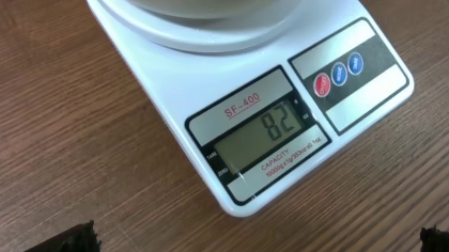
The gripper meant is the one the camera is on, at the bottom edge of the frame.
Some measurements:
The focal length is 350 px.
<question>What's the left-right, up-down, front-back correction to get the jaws on the scale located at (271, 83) in inches? Digits only. Count left and down and forward as positive.</question>
<answer>[-0.1, -0.1, 4.9]</answer>
<question>The gripper needs to line up with the display; what side-to-side move does that take in inches? Digits only. Positive means left.</question>
<answer>-0.2</answer>
<question>What distance separates the display from the camera in inches? Digits only.</question>
<answer>7.9</answer>
